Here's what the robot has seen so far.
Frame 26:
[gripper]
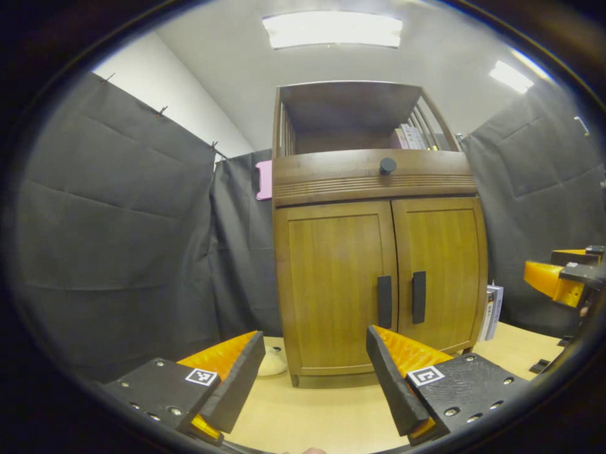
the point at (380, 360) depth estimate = 7.8 centimetres
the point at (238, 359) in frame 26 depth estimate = 7.9 centimetres
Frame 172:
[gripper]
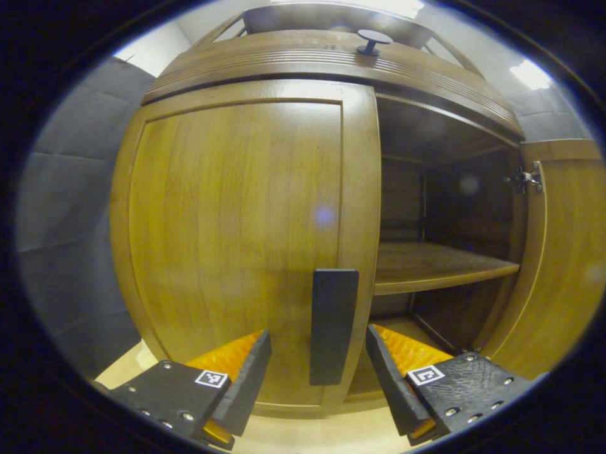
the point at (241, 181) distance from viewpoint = 14.0 centimetres
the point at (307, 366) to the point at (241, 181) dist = 20.7 centimetres
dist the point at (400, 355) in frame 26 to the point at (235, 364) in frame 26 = 8.2 centimetres
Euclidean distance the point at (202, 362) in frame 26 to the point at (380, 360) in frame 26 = 9.0 centimetres
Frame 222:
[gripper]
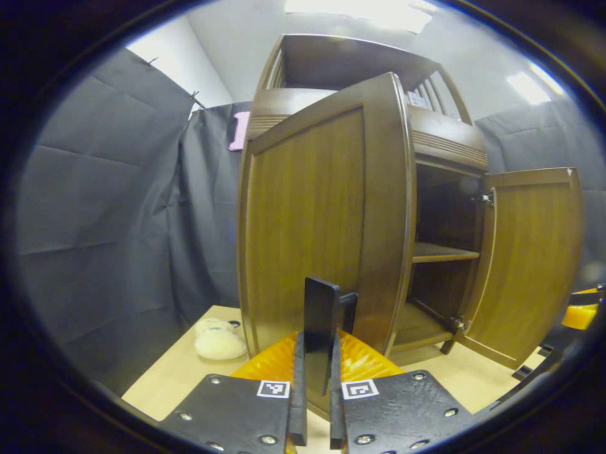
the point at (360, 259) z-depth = 11.6 centimetres
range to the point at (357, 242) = 11.9 centimetres
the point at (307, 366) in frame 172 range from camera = 16.0 centimetres
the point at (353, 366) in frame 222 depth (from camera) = 6.7 centimetres
